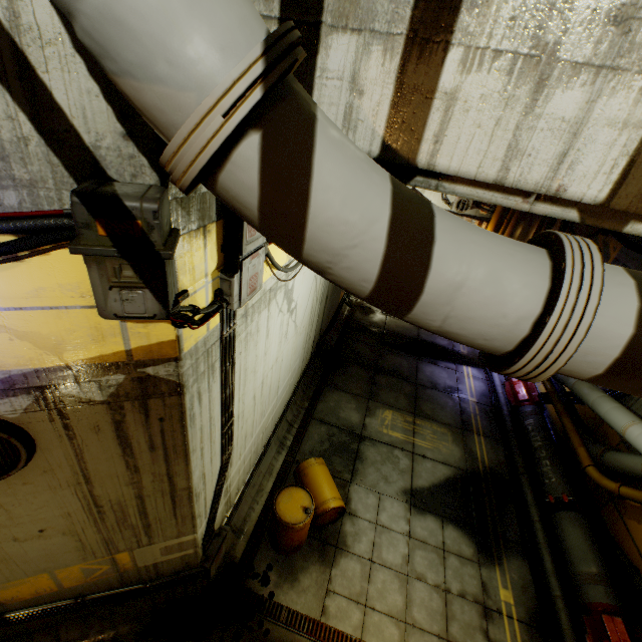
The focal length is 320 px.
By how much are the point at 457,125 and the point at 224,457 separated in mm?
4856

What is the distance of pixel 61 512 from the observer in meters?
3.53

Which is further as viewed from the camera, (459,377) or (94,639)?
(459,377)

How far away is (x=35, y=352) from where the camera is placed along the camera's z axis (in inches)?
97.1

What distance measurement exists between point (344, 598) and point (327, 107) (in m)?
7.62

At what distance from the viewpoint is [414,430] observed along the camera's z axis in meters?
9.61

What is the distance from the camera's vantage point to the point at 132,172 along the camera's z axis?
2031mm

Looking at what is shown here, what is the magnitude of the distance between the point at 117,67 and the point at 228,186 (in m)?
0.41

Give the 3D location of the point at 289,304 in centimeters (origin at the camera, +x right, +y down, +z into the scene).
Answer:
(-59, -31, 598)

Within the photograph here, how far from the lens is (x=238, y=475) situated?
5938 mm

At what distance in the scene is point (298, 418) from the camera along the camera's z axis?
9.26 m

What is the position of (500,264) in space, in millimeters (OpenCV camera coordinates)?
(674, -213, 1208)

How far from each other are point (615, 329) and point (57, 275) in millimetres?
3089

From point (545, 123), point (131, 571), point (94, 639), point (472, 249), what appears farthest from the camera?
point (94, 639)

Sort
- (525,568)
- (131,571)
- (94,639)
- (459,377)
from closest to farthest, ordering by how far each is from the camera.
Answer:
(131,571) → (94,639) → (525,568) → (459,377)

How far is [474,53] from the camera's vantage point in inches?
52.3

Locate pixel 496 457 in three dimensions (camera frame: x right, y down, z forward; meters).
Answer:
(5.05, 3.95, 9.26)

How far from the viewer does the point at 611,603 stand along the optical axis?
5.91 metres

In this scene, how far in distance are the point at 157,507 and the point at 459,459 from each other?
790 cm

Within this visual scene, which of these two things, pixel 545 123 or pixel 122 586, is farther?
pixel 122 586

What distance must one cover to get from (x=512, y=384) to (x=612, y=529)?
472cm

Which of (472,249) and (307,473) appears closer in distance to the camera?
(472,249)

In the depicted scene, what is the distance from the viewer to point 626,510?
7215 millimetres
